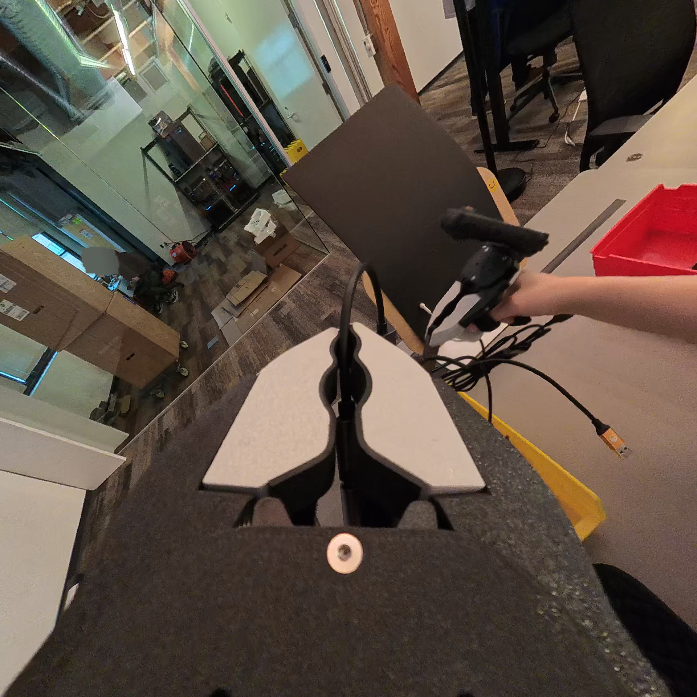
Query: Compare the depth of the spot at pixel (12,274) and the spot at pixel (425,7); which is closer to the camera? Reply in plain English.
Result: The spot at pixel (12,274) is nearer the lens.
Query: As seen in the photo, which lies farther from the camera: the spot at pixel (434,110) or the spot at pixel (74,455)? Reply in plain English.
Result: Farther: the spot at pixel (434,110)
Query: Give me the depth of the spot at pixel (379,580). Reply in plain English.
Result: Somewhere near 0.05 m.
Query: Find the distance between the spot at pixel (182,400) and the camera. Reply in plain English.
Result: Depth: 2.86 m.
Query: Estimate the distance that separates the spot at pixel (623,560) and the spot at pixel (12,274). Reply in plain English.
Result: 3.40 m
Query: What's the distance to the spot at pixel (623,560) from the camera position? Reply in plain English.
Result: I'd say 0.41 m.
Query: The spot at pixel (182,400) from the spot at pixel (425,7), distance? Reply in plain English.
Result: It comes to 6.00 m.
